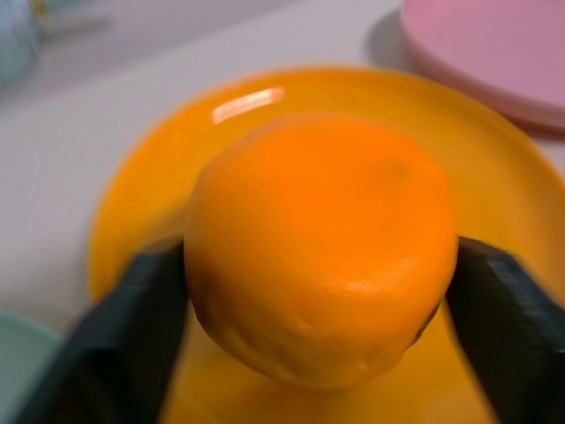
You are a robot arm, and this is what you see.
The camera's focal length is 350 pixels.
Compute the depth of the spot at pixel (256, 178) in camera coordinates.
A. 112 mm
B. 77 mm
B
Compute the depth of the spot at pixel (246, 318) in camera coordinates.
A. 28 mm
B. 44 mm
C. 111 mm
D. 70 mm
D
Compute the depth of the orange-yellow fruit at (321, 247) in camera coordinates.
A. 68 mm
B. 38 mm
A
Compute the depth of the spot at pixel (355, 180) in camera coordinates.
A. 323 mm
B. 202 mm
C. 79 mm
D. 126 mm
C
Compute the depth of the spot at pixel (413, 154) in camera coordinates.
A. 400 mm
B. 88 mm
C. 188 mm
B
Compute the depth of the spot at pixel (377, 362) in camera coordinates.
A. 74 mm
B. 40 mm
A
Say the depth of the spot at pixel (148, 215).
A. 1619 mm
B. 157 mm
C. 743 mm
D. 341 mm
B
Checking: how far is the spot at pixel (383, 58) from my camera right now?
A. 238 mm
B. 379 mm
A
